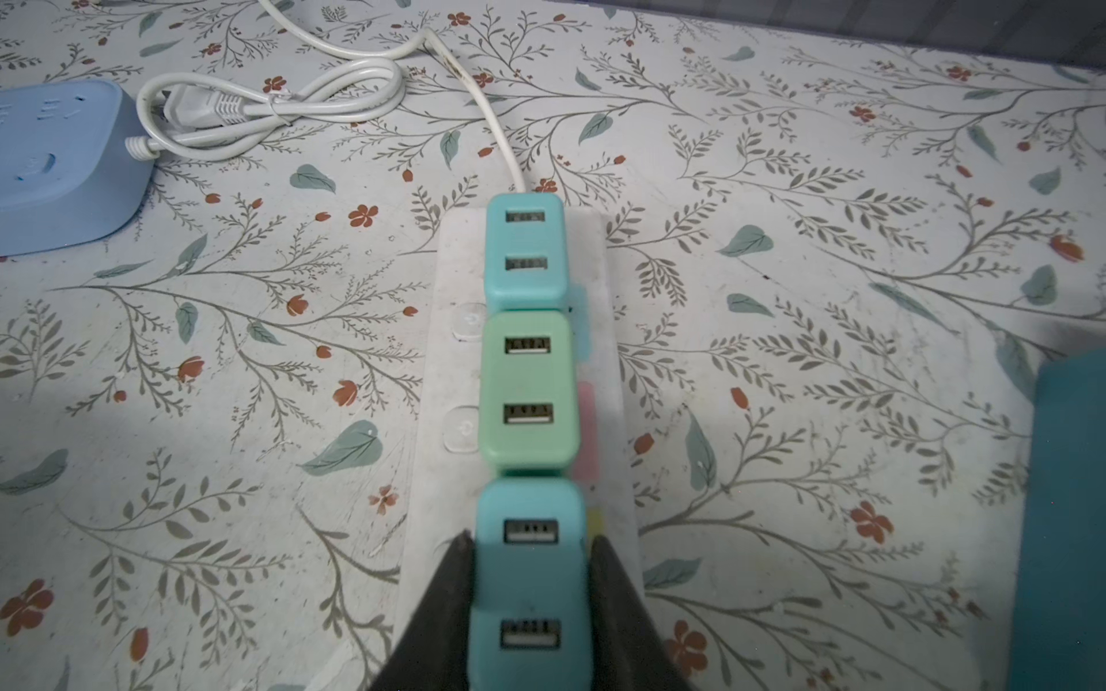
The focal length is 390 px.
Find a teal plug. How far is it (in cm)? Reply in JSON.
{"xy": [531, 612], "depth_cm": 8.1}
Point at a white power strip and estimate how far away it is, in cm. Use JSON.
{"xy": [451, 473], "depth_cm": 13.6}
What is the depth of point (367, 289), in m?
0.204
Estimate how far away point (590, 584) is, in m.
0.085
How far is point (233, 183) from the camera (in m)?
0.236
